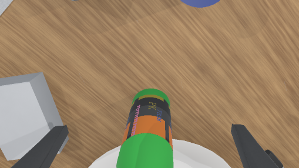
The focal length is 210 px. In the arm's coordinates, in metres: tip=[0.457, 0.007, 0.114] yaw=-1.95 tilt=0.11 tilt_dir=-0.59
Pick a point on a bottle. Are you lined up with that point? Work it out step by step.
Bottle: at (146, 150)
Spot straight below the gripper: (156, 54)
Error right in the image ≈ -0.006 m
Error up in the image ≈ -0.045 m
Image right, in the arm's axes = (cos(yaw), sin(yaw)) = (cos(-1.95), sin(-1.95)) = (-0.370, -0.929)
Image up, in the arm's axes = (-sin(yaw), cos(yaw)) = (0.929, -0.370)
Move = error right · image right + error up · image up = -0.006 · (-0.370, -0.929) + (-0.045) · (0.929, -0.370) = (-0.040, 0.022) m
New position = tip + move = (0.457, 0.007) + (-0.040, 0.022) = (0.417, 0.029) m
Distance to move = √((-0.040)² + 0.022²) = 0.046 m
Lined up (within 0.02 m)? 0.046 ≥ 0.02, so no
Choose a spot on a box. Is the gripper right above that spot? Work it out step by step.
Box: at (19, 112)
Spot straight below the gripper: (156, 54)
Error right in the image ≈ -0.148 m
Error up in the image ≈ -0.056 m
Image right, in the arm's axes = (cos(yaw), sin(yaw)) = (cos(-1.95), sin(-1.95)) = (-0.370, -0.929)
Image up, in the arm's axes = (-sin(yaw), cos(yaw)) = (0.929, -0.370)
Move = error right · image right + error up · image up = -0.148 · (-0.370, -0.929) + (-0.056) · (0.929, -0.370) = (0.003, 0.158) m
New position = tip + move = (0.457, 0.007) + (0.003, 0.158) = (0.460, 0.165) m
Distance to move = √(0.003² + 0.158²) = 0.158 m
Lined up (within 0.02 m)? 0.158 ≥ 0.02, so no
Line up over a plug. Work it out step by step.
Plug: at (275, 160)
Spot straight below the gripper: (156, 54)
Error right in the image ≈ 0.158 m
Error up in the image ≈ -0.151 m
Image right, in the arm's axes = (cos(yaw), sin(yaw)) = (cos(-1.95), sin(-1.95)) = (-0.370, -0.929)
Image up, in the arm's axes = (-sin(yaw), cos(yaw)) = (0.929, -0.370)
Move = error right · image right + error up · image up = 0.158 · (-0.370, -0.929) + (-0.151) · (0.929, -0.370) = (-0.199, -0.091) m
New position = tip + move = (0.457, 0.007) + (-0.199, -0.091) = (0.258, -0.084) m
Distance to move = √((-0.199)² + (-0.091)²) = 0.219 m
Lined up before moving (within 0.02 m)? 0.219 ≥ 0.02, so no
